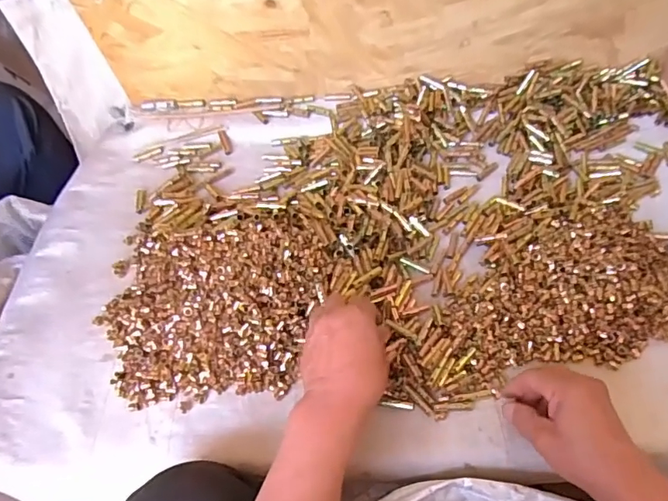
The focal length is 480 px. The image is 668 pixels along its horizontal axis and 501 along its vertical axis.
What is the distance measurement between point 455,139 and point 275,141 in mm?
273

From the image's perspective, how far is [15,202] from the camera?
78.0cm

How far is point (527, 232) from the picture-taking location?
0.58 metres

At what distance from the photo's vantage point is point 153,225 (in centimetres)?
67.8

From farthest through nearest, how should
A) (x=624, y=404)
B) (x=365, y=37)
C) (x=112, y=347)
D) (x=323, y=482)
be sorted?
(x=365, y=37) > (x=112, y=347) > (x=624, y=404) > (x=323, y=482)

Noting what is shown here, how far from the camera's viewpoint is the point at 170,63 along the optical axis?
30.57 inches

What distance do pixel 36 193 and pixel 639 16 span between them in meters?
0.96

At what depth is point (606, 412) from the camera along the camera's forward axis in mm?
374

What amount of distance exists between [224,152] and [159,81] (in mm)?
144

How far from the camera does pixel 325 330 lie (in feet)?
1.40

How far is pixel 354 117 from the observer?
30.03 inches

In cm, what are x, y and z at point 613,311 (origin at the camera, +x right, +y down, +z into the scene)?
(30.4, 6.6, 48.5)

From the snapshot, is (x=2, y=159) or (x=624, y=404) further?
(x=2, y=159)

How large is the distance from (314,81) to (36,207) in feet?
1.50

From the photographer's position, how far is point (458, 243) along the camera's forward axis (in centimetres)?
60.3

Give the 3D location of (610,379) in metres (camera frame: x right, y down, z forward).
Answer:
(0.295, 0.137, 0.468)

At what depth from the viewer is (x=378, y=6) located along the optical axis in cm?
68.1

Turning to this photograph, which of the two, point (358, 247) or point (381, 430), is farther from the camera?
point (358, 247)

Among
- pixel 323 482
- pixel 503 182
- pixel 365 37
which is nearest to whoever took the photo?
pixel 323 482

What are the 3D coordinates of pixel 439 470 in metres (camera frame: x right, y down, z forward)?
(0.106, 0.221, 0.452)

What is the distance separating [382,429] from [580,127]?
0.53 meters

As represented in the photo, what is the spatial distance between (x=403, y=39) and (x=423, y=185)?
0.23 m
